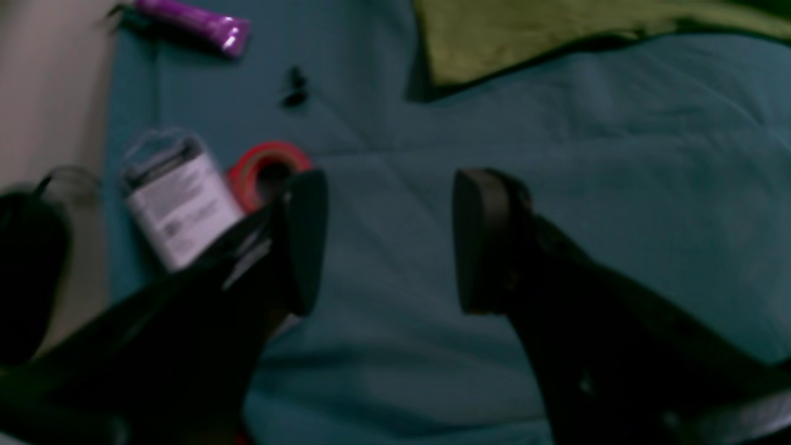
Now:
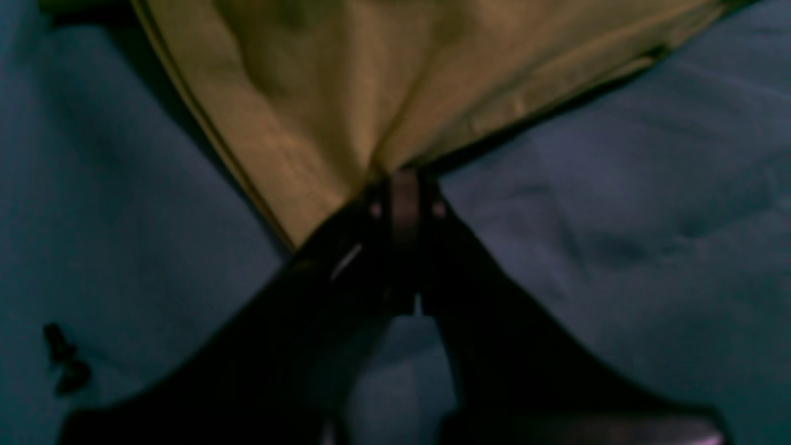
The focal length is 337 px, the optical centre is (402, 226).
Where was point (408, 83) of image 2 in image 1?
[519, 16]
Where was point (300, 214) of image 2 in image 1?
[451, 52]
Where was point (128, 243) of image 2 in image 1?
[354, 43]
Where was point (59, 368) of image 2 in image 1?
[290, 90]
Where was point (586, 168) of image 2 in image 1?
[589, 84]
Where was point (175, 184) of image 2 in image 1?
[389, 24]
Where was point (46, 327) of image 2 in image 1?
[292, 67]
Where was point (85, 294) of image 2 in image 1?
[321, 59]
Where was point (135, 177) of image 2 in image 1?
[370, 14]
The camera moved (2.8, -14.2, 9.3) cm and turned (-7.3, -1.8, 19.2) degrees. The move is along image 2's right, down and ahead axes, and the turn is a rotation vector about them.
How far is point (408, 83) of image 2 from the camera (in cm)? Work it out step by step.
Same point in image 1: (519, 16)
Lens distortion: small
Corrected for the turn = (519, 16) rotated by (7.3, 1.8, -19.2) degrees = (451, -84)
Shift in y = -84 - 83 = -167 px
Pixels from centre = -84 - 226 = -310 px
Depth = (focal length × move down - pixels from centre × move ahead) / shift = (337 × (-14.2) - (-310) × 9.3) / (-167) = (-4785.4 - (-2883)) / (-167) = -1902.4 / (-167) = 11.4 cm
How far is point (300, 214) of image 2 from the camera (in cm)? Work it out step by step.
Same point in image 1: (451, 52)
Lens distortion: small
Corrected for the turn = (451, 52) rotated by (7.3, 1.8, -19.2) degrees = (393, -15)
Shift in y = -15 - 214 = -229 px
Pixels from centre = -15 - 226 = -241 px
Depth = (focal length × move down - pixels from centre × move ahead) / shift = (337 × (-14.2) - (-241) × 9.3) / (-229) = (-4785.4 - (-2241.3)) / (-229) = -2544.1 / (-229) = 11.1 cm
